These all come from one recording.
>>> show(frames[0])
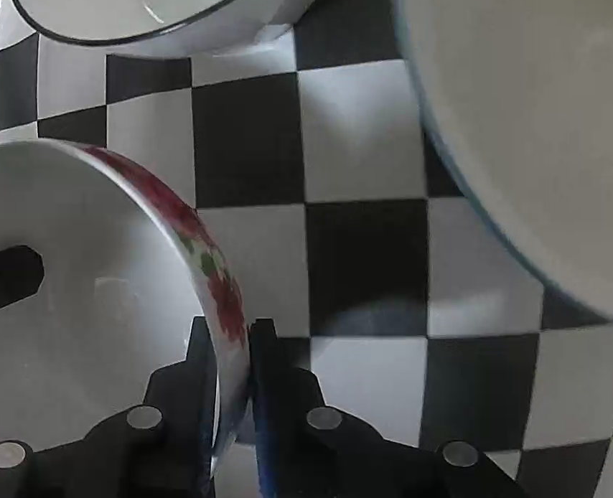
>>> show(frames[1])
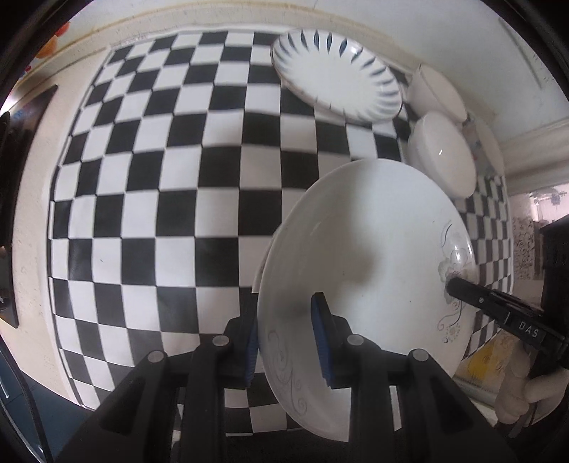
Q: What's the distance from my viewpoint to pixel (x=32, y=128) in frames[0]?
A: 16.4 cm
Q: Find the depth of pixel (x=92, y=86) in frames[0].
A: 15.5 cm
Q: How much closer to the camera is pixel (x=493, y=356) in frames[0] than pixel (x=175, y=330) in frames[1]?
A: 4.2 cm
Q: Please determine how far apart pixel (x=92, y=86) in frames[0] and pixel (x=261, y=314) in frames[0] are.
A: 11.3 cm
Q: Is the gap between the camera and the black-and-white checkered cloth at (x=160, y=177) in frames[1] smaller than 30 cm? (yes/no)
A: yes
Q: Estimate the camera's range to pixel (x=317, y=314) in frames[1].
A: 10.0 cm
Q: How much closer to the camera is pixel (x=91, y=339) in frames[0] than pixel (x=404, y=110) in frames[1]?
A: 11.8 cm
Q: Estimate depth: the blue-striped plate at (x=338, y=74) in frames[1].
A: 23.2 cm
